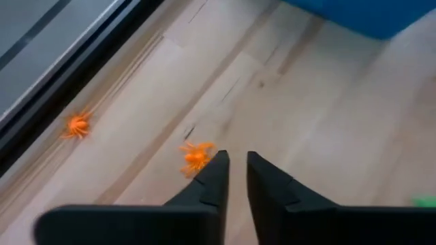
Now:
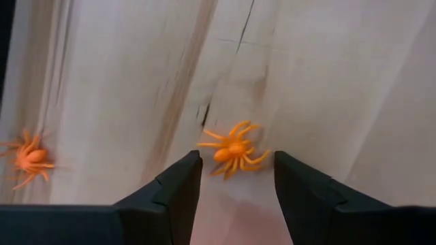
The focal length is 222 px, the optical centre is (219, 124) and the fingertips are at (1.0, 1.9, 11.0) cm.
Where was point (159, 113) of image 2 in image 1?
[164, 123]
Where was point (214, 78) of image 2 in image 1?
[202, 114]
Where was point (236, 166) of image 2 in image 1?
[195, 167]
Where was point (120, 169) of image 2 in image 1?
[126, 148]
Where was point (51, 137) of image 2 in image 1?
[96, 117]
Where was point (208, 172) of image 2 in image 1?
[180, 167]
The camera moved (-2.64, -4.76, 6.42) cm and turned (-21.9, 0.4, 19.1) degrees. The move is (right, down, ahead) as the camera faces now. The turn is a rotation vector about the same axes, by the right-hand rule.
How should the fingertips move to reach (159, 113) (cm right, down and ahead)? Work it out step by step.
Match in image 1: (164, 123)
Lens distortion: small
Corrected for the turn = (164, 123) rotated by (21.9, -0.4, -19.1) degrees = (147, 56)
Parallax in y = 56 - 113 = -57 px
Pixels from centre = 56 - 124 = -68 px
Depth = (focal length * move down - pixels from centre * move ahead) / parallax = (222 * (-4.76) - (-68) * 6.42) / (-57) = (-1056.72 - (-436.56)) / (-57) = -620.16 / (-57) = 10.9 cm
Right of the camera = (x - centre x) * depth / focal length = (159 - 219) * 10.9 / 222 = -2.9 cm
Down from the camera = (y - centre y) * depth / focal length = (113 - 124) * 10.9 / 222 = -0.5 cm
Offset = (right, down, depth) - fingertips = (-2.9, -0.5, 10.9) - (1.0, 1.9, 11.0) = (-3.9, -2.4, -0.1) cm
Would closing now pinch that exact spot? no
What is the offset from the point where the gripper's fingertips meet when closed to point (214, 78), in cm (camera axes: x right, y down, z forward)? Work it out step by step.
Match in image 1: (202, 114)
Lens distortion: small
Corrected for the turn = (202, 114) rotated by (21.9, -0.4, -19.1) degrees = (181, 32)
Parallax in y = 32 - 78 = -46 px
Pixels from centre = 32 - 124 = -92 px
Depth = (focal length * move down - pixels from centre * move ahead) / parallax = (222 * (-4.76) - (-92) * 6.42) / (-46) = (-1056.72 - (-590.64)) / (-46) = -466.08 / (-46) = 10.1 cm
Right of the camera = (x - centre x) * depth / focal length = (214 - 219) * 10.1 / 222 = -0.2 cm
Down from the camera = (y - centre y) * depth / focal length = (78 - 124) * 10.1 / 222 = -2.1 cm
Offset = (right, down, depth) - fingertips = (-0.2, -2.1, 10.1) - (1.0, 1.9, 11.0) = (-1.2, -4.0, -0.9) cm
Would closing now pinch that exact spot? no
